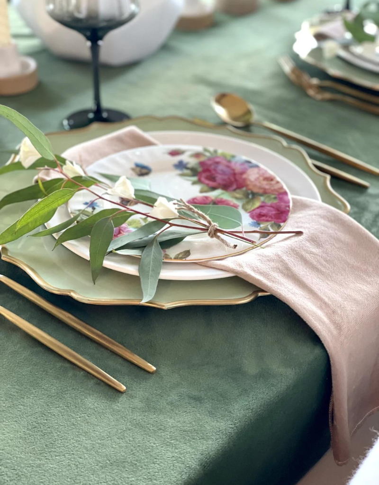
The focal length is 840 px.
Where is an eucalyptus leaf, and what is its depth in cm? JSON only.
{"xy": [163, 238], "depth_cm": 71.7}
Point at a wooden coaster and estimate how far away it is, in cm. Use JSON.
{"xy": [195, 21], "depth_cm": 139.1}
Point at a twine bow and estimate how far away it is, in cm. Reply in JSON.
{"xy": [208, 222], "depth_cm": 71.8}
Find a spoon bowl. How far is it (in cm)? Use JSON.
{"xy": [233, 109], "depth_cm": 105.2}
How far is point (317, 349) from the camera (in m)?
0.694
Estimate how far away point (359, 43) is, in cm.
115.7
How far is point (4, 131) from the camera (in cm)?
99.0
